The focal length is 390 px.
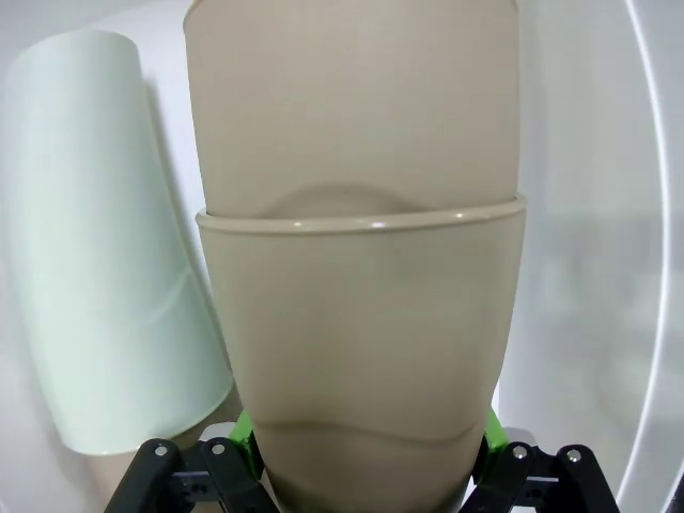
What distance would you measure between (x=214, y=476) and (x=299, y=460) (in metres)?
0.024

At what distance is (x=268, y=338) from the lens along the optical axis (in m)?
0.079

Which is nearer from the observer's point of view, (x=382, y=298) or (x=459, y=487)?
(x=382, y=298)

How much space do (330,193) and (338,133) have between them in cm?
1.1

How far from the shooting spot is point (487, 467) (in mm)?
103

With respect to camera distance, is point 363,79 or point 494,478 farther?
point 494,478

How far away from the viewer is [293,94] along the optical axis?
0.062 metres

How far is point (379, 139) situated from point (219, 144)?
0.106 feet

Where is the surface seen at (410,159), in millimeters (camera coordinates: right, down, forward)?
(12, -19, 65)

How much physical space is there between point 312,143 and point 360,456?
0.072 m

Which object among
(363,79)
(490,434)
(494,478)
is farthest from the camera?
(490,434)

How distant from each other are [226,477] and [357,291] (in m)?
0.064

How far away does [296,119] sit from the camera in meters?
0.063

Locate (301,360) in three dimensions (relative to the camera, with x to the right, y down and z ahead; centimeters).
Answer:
(-0.8, 1.9, 7.8)

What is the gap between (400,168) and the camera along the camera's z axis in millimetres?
65

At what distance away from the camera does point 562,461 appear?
86 mm

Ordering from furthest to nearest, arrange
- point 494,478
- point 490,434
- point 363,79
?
point 490,434 > point 494,478 > point 363,79

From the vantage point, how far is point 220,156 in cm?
7.3

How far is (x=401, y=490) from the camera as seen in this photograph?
9.2 cm

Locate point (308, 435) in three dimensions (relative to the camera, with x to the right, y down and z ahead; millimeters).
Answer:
(-8, 40, 87)

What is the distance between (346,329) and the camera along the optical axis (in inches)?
2.87

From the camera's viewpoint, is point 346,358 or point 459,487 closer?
point 346,358
